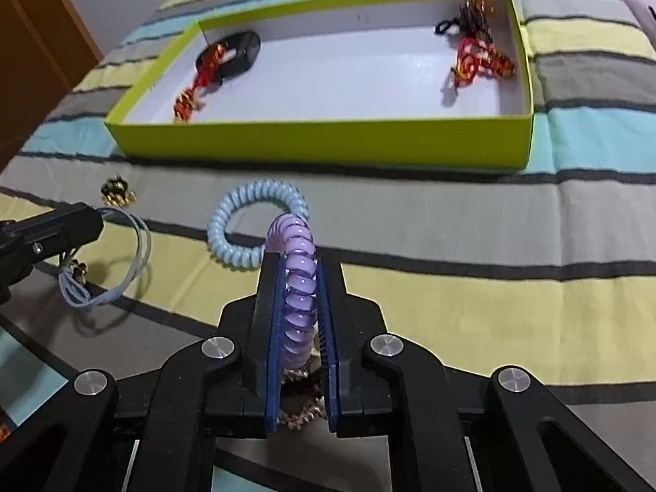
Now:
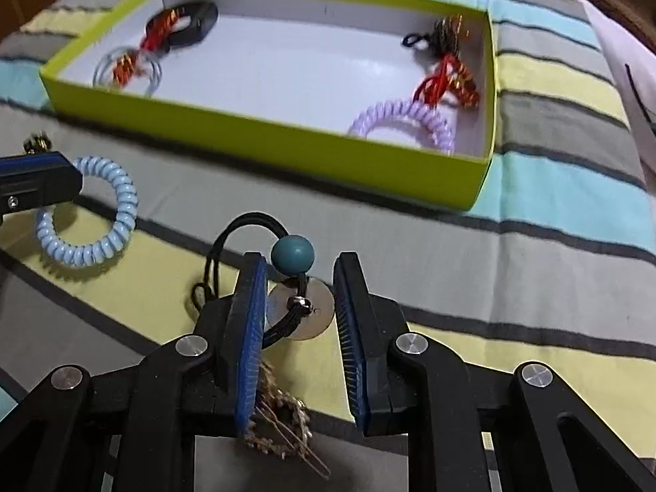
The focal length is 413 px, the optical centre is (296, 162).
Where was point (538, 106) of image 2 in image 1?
[571, 62]
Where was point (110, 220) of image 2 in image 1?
[200, 240]
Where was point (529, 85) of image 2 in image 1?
[559, 45]
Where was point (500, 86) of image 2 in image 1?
[532, 51]
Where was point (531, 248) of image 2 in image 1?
[589, 191]
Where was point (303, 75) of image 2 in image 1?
[350, 79]
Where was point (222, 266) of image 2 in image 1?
hidden
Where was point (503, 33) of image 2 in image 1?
[526, 3]
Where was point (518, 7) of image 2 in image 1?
out of view
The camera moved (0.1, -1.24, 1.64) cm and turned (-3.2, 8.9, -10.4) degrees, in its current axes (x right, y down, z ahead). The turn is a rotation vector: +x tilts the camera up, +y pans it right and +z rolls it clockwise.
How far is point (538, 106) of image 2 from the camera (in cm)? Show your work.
Same point in image 1: (571, 62)
Lens distortion: too large to triangulate
Estimated depth ≈ 22.3 cm
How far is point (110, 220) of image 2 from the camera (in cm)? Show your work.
Same point in image 1: (200, 240)
Lens distortion: too large to triangulate
Estimated depth ≈ 19.6 cm
